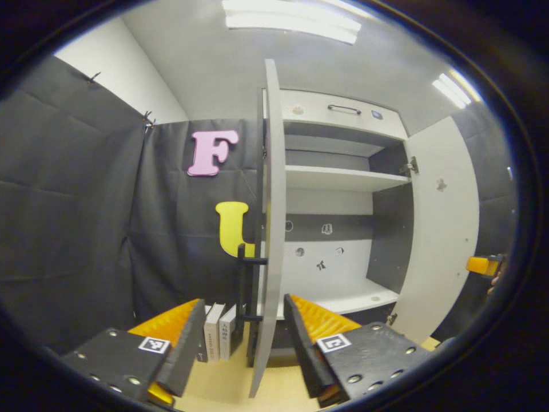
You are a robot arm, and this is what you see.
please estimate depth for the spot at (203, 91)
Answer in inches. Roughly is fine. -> Around 81 inches.
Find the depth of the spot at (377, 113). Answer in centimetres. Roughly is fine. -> Around 57 centimetres.
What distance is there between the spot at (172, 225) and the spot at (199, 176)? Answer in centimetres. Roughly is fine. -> Around 34 centimetres.
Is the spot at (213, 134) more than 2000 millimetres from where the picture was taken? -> Nope.
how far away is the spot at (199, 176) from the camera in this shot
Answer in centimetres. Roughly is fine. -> Around 93 centimetres.
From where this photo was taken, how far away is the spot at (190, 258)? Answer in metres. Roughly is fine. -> Around 0.84 metres.
